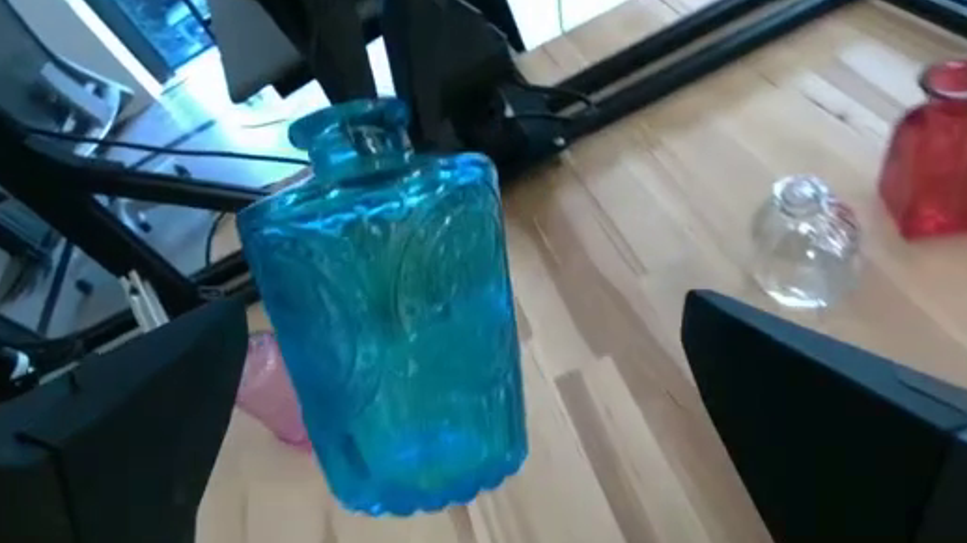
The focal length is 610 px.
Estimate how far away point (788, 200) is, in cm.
36.5
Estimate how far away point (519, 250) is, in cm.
53.5
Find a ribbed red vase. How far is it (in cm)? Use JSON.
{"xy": [939, 165], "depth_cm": 36.2}
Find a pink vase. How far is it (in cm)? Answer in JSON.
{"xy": [267, 398], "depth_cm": 45.4}
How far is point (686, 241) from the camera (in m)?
0.468
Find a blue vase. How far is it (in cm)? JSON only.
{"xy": [374, 243], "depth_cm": 13.1}
